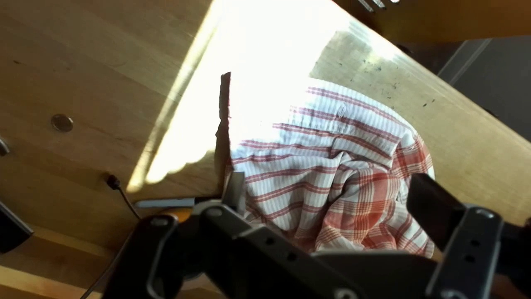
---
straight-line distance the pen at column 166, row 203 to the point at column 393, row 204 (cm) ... 32.5
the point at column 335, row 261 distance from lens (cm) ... 9.2
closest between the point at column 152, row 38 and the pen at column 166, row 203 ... point at column 152, row 38
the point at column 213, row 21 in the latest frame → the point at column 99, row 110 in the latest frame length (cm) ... 18.2
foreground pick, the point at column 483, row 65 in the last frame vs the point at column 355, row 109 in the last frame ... point at column 355, row 109 in the last frame
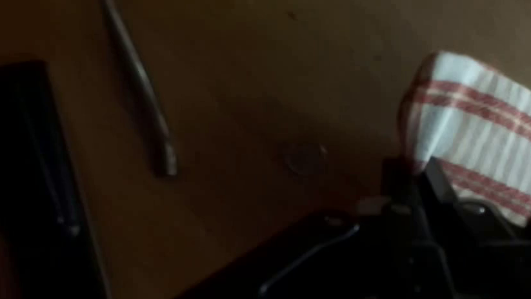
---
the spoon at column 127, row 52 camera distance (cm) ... 30.5
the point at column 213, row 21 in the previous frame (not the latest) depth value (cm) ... 34.3
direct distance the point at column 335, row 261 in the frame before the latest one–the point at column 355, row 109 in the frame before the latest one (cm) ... 31.9
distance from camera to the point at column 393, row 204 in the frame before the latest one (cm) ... 42.9
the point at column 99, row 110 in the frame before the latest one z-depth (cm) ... 38.2
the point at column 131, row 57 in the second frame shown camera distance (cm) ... 30.6
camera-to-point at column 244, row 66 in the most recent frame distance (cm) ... 28.5
